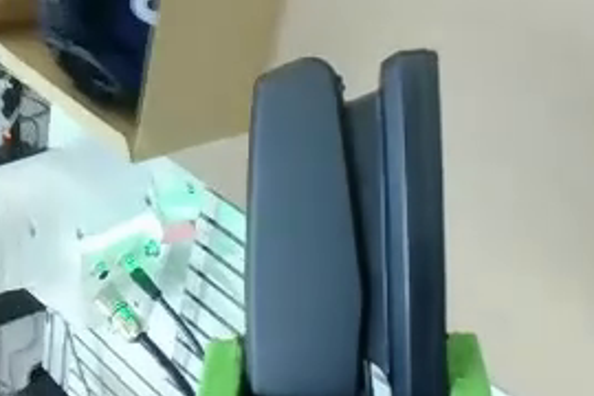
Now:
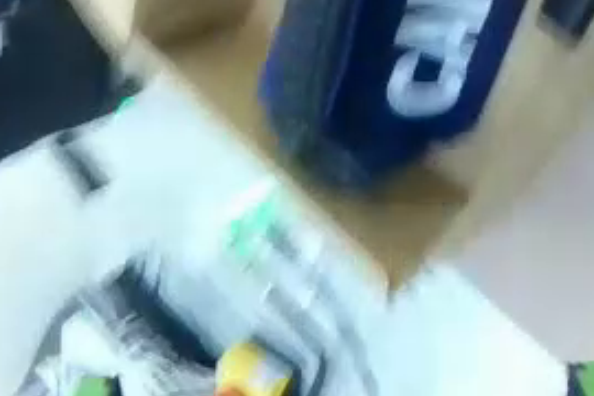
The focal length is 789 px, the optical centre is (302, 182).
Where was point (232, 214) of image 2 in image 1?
[98, 250]
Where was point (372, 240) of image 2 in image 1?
[121, 130]
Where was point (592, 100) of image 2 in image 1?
[296, 2]
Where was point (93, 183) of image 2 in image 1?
out of view
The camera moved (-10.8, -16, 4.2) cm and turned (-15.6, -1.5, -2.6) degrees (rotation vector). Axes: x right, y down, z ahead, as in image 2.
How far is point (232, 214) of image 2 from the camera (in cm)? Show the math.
Match in image 1: (98, 250)
Lens distortion: small
Without the rotation = (98, 250) rotated by (15.6, 1.5, 2.6) degrees = (119, 25)
Shift in y = 25 − 214 = -189 px
Pixels from centre = 25 − 182 = -157 px
Depth = (focal length × move down − pixels from centre × move ahead) / shift = (789 × (-16) − (-157) × 4.2) / (-189) = (-12624 − (-659.4)) / (-189) = -11964.6 / (-189) = 63.3 cm
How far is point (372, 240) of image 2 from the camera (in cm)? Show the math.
Match in image 1: (121, 130)
Lens distortion: small
Without the rotation = (121, 130) rotated by (15.6, 1.5, 2.6) degrees = (140, -103)
Shift in y = -103 − 240 = -343 px
Pixels from centre = -103 − 182 = -285 px
Depth = (focal length × move down − pixels from centre × move ahead) / shift = (789 × (-16) − (-285) × 4.2) / (-343) = (-12624 − (-1197)) / (-343) = -11427 / (-343) = 33.3 cm
